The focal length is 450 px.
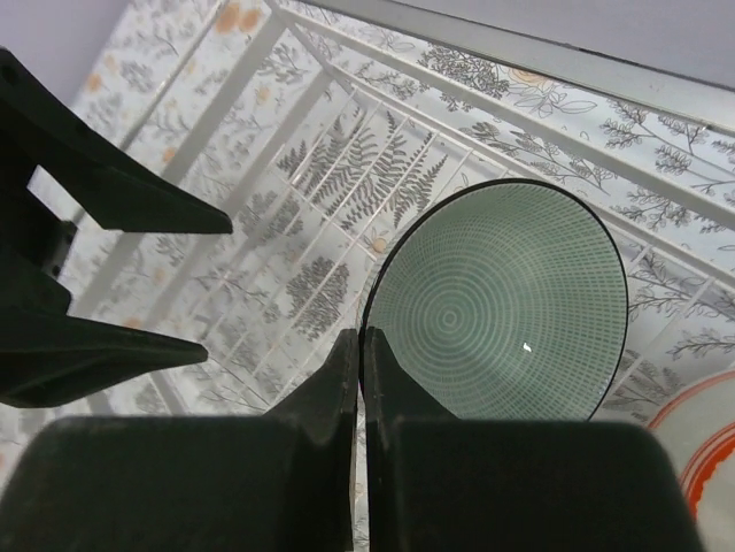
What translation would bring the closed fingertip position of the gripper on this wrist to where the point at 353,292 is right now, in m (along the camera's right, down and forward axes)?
(-0.009, -0.011, 0.178)

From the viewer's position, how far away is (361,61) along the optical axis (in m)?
0.375

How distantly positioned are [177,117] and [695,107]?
1.538ft

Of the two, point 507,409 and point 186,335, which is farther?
point 186,335

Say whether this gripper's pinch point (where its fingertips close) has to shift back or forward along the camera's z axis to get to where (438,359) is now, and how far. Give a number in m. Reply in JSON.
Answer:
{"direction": "forward", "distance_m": 0.042}

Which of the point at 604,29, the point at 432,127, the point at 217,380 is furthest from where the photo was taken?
the point at 217,380

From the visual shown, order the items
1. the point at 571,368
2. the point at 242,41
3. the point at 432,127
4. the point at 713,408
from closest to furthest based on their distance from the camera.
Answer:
1. the point at 713,408
2. the point at 571,368
3. the point at 432,127
4. the point at 242,41

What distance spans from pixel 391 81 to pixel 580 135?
15.4 cm

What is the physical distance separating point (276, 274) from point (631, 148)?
26.0 centimetres

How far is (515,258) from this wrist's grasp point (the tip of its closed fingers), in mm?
79

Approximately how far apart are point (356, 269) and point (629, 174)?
181 mm

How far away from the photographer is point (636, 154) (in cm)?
25.3

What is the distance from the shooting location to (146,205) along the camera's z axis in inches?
9.17

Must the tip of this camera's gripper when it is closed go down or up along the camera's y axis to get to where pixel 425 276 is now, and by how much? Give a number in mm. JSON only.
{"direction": "up", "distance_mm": 21}

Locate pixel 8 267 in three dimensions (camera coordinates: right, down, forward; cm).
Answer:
(-15.7, -0.6, 19.5)

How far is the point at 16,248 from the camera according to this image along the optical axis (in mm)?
213

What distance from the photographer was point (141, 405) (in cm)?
41.3

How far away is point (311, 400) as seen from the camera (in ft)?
0.282

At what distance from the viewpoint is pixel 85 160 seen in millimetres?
207

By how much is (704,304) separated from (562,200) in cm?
11.5

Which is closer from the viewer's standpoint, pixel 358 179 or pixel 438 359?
pixel 438 359

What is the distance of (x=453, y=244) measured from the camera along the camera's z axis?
18.3 cm

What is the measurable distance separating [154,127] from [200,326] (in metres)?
0.262

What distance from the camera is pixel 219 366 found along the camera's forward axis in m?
0.375

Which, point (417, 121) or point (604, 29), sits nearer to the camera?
point (604, 29)

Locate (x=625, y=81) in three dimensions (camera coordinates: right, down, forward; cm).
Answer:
(15.6, -12.1, 27.1)

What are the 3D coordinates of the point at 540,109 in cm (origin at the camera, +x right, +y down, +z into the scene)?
(11.1, -11.0, 28.7)
